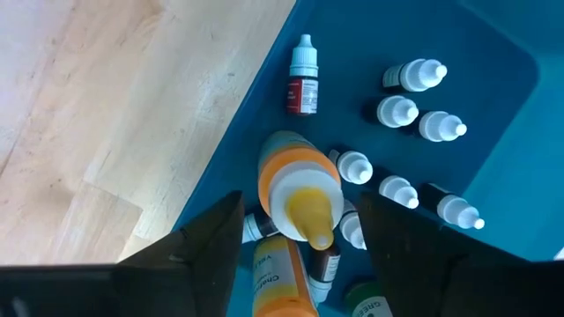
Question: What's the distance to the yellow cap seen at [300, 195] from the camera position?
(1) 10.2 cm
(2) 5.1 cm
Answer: (1)

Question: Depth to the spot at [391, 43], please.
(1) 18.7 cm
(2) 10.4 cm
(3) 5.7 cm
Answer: (1)

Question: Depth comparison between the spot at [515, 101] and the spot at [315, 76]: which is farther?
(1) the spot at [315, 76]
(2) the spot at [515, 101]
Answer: (2)

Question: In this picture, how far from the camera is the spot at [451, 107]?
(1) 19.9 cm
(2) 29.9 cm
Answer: (1)

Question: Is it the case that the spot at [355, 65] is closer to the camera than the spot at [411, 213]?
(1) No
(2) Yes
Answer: (1)

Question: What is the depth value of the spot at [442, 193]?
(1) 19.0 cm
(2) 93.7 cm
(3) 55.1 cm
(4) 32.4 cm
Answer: (1)

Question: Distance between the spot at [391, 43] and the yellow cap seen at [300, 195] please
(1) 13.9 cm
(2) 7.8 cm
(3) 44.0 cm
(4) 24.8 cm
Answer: (1)

